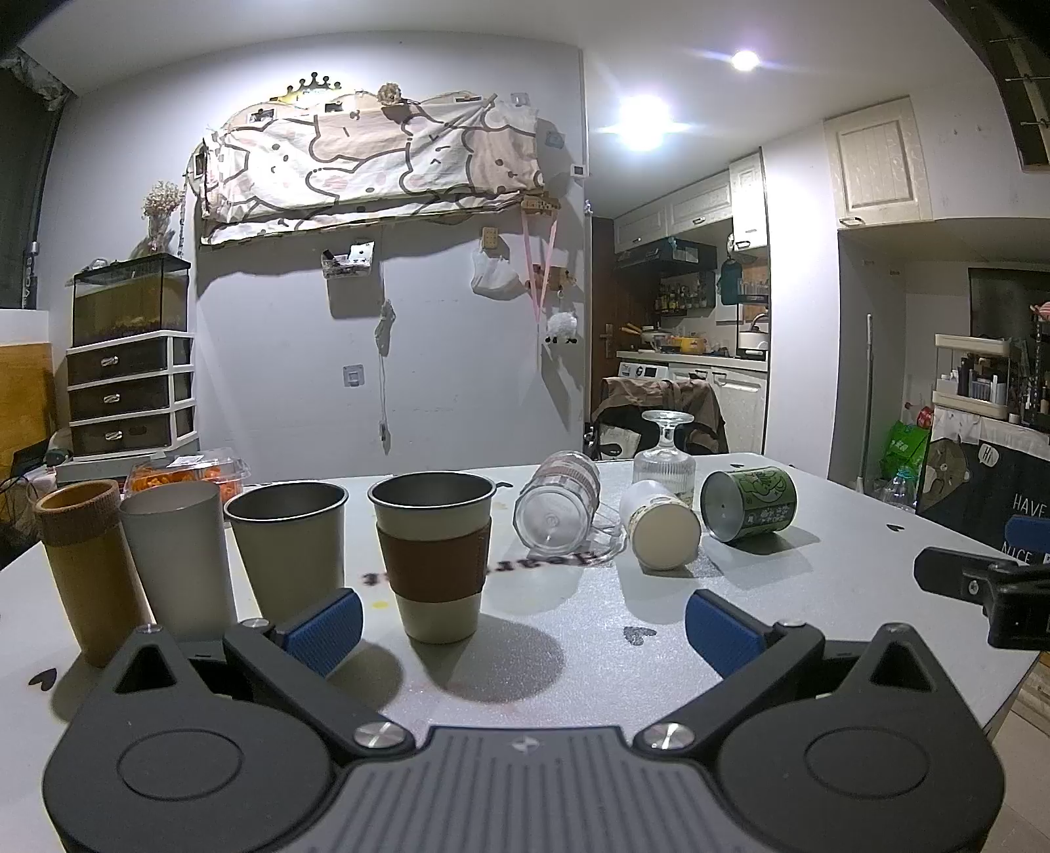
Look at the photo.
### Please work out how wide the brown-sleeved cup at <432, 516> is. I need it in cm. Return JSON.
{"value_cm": 6.8}

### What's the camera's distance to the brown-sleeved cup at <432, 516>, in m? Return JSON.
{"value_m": 0.286}

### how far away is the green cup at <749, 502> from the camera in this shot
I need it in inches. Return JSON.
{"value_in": 17.9}

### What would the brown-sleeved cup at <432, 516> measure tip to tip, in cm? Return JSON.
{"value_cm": 11.9}

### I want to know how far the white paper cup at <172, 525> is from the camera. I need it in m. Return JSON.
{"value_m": 0.240}

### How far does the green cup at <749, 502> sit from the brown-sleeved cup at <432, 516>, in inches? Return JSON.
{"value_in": 12.8}

